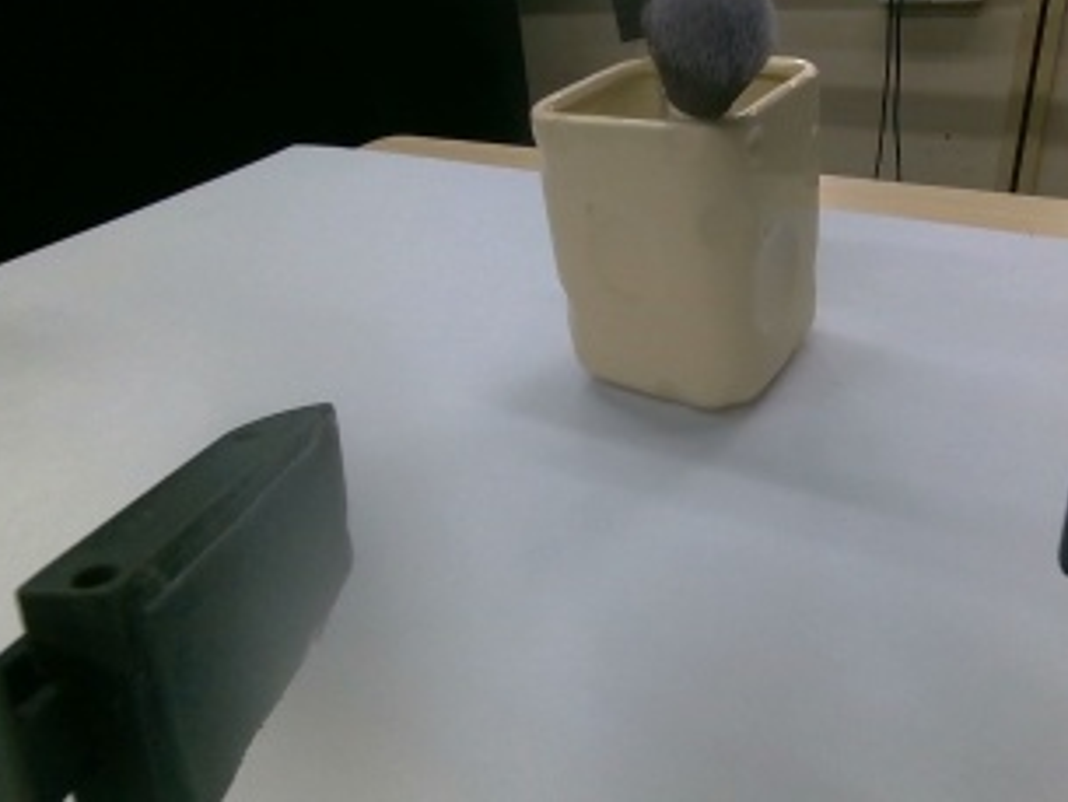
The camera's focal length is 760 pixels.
**Find the distance between the cream square cup and the camera.**
23.2 cm

**What would you say the width of the cream square cup is?**
9.7 cm

